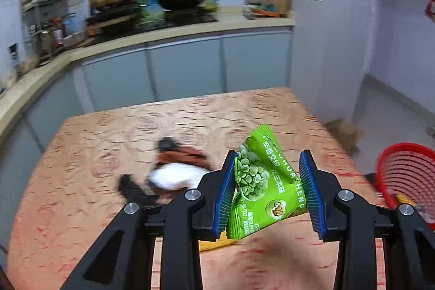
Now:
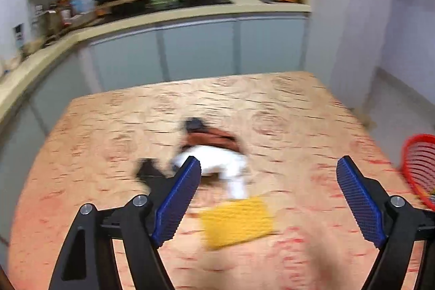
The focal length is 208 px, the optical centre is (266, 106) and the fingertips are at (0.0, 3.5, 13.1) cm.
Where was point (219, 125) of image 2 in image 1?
[193, 143]
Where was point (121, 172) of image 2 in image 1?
[106, 187]
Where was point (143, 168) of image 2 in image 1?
[123, 183]
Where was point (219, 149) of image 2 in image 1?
[189, 166]
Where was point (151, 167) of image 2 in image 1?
[131, 182]
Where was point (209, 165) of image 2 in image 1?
[177, 180]
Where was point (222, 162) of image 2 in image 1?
[190, 178]
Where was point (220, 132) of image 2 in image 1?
[191, 151]
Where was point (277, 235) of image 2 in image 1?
[239, 245]
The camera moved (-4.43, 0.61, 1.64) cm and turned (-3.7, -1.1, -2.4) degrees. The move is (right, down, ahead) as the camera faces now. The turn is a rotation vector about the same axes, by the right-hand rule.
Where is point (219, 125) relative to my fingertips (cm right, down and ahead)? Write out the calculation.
In image 1: (193, 143)
Lens distortion: too large to triangulate
Depth by eye ≈ 33.9 cm
Right of the camera ≈ -8.0 cm
Down from the camera ≈ 3.2 cm
From the fingertips = (right, down, depth) - fingertips = (-8.0, 3.2, 33.9) - (0.0, 3.5, 13.1) = (-8.0, -0.3, 20.8) cm
Between the fingers? no
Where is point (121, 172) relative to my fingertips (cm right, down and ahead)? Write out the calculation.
In image 1: (106, 187)
Lens distortion: too large to triangulate
Depth by eye ≈ 23.4 cm
Right of the camera ≈ -21.0 cm
Down from the camera ≈ 9.6 cm
From the fingertips = (right, down, depth) - fingertips = (-21.0, 9.6, 23.4) - (0.0, 3.5, 13.1) = (-21.0, 6.1, 10.3) cm
Between the fingers? no
